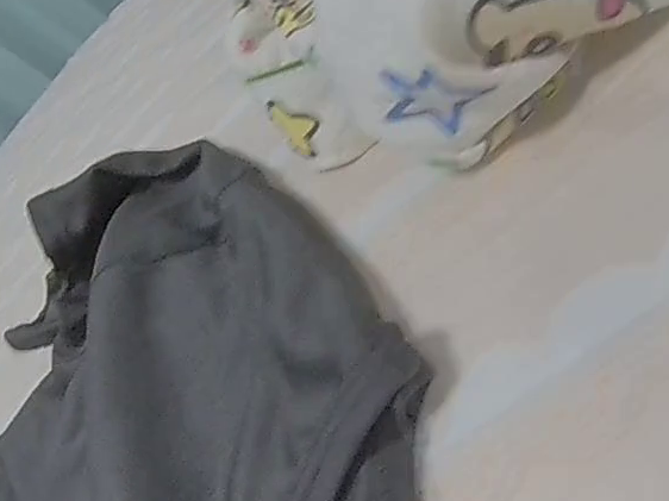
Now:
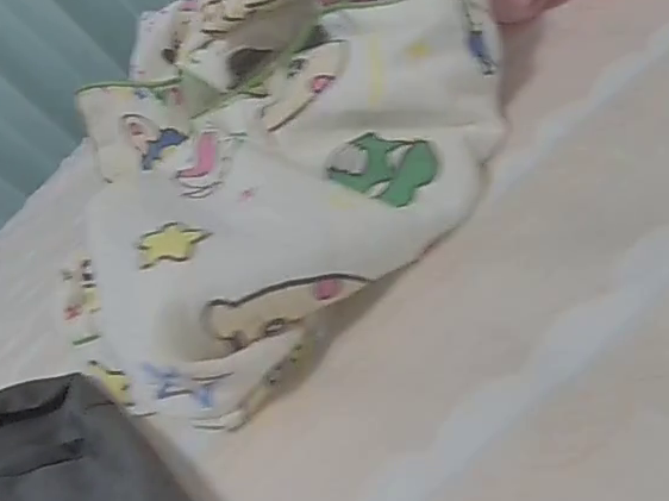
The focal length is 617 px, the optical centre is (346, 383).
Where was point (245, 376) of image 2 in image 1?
[503, 99]
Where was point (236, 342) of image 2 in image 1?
[498, 55]
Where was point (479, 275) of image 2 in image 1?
out of view
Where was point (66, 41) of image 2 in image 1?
out of view
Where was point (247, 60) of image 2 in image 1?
out of view
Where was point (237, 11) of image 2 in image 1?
out of view
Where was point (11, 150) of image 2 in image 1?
out of view
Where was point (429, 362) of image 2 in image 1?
out of view
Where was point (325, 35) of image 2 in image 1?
out of view
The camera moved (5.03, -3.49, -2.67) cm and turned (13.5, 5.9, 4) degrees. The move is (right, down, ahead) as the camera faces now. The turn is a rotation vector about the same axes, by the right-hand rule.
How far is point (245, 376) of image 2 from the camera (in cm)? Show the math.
In image 1: (503, 99)
Lens distortion: too large to triangulate
Depth ~ 18.8 cm
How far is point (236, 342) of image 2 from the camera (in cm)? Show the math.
In image 1: (498, 55)
Lens distortion: too large to triangulate
Depth ~ 18.3 cm
